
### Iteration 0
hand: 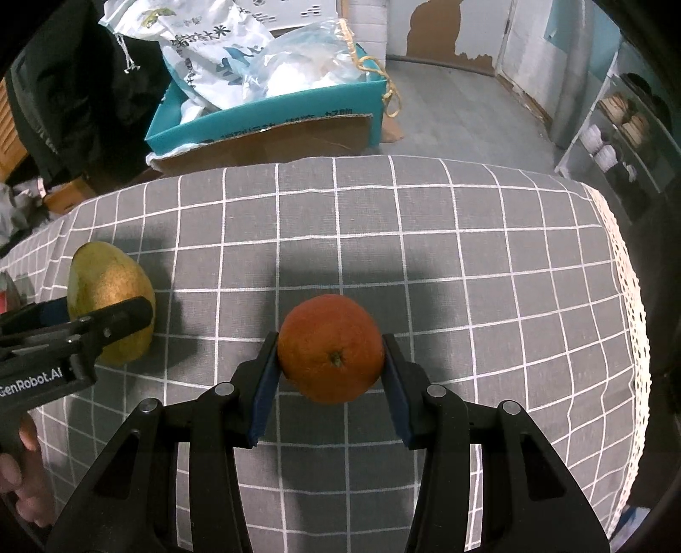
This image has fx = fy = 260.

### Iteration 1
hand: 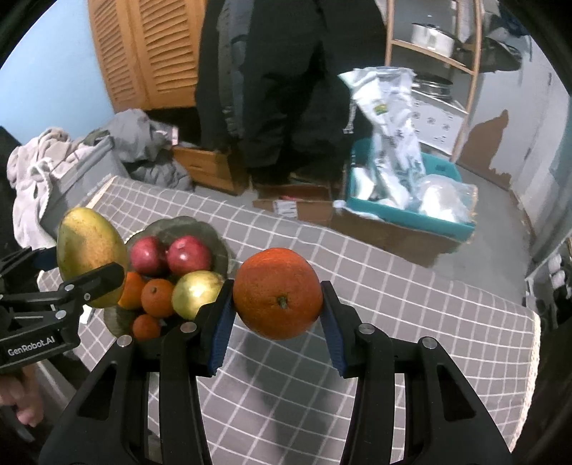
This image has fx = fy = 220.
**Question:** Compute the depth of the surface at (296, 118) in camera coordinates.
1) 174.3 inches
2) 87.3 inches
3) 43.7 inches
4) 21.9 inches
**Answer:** 4)

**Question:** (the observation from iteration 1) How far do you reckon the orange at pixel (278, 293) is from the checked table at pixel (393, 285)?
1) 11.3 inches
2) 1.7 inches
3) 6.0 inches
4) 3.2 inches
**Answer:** 1)

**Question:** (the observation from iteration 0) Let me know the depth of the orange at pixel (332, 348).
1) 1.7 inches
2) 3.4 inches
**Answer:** 2)

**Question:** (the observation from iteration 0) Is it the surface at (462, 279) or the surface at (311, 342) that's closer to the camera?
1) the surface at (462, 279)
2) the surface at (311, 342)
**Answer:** 2)

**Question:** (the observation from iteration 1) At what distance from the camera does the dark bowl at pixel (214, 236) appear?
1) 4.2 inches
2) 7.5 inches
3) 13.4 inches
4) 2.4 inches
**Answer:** 3)

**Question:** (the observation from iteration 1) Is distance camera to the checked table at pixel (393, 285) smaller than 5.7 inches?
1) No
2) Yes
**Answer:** 1)

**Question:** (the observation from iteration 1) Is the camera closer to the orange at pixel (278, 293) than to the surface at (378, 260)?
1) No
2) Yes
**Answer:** 2)

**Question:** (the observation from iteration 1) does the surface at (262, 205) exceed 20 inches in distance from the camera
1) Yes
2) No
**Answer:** 1)

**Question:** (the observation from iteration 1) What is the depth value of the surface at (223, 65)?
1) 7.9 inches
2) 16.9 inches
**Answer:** 2)

